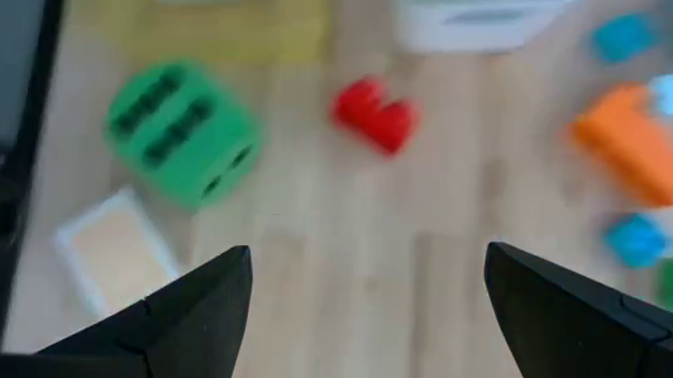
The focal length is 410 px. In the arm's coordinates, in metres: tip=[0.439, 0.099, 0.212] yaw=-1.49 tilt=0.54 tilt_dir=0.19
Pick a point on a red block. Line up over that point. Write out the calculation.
Red block: pixel (372, 115)
Spot straight below the gripper: (370, 270)
Error right in the picture ≈ 0.002 m
Error up in the picture ≈ 0.115 m
Picture right, in the arm's axes = (cos(yaw), sin(yaw)) = (cos(-1.49), sin(-1.49)) = (0.081, -0.997)
Picture up, in the arm's axes = (-sin(yaw), cos(yaw)) = (0.997, 0.081)
Move = error right × picture right + error up × picture up = 0.002 × (0.081, -0.997) + 0.115 × (0.997, 0.081) = (0.115, 0.007) m
New position = tip + move = (0.439, 0.099) + (0.115, 0.007) = (0.554, 0.106) m
Distance to move = √(0.115² + 0.007²) = 0.115 m
Lined up before the move (within 0.02 m)? 0.115 ≥ 0.02, so no
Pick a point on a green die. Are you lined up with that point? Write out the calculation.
Green die: pixel (181, 132)
Spot straight below the gripper: (370, 270)
Error right in the picture ≈ -0.119 m
Error up in the picture ≈ 0.087 m
Picture right, in the arm's axes = (cos(yaw), sin(yaw)) = (cos(-1.49), sin(-1.49)) = (0.081, -0.997)
Picture up, in the arm's axes = (-sin(yaw), cos(yaw)) = (0.997, 0.081)
Move = error right × picture right + error up × picture up = -0.119 × (0.081, -0.997) + 0.087 × (0.997, 0.081) = (0.077, 0.126) m
New position = tip + move = (0.439, 0.099) + (0.077, 0.126) = (0.516, 0.225) m
Distance to move = √(0.077² + 0.126²) = 0.148 m
Lined up (within 0.02 m)? 0.148 ≥ 0.02, so no
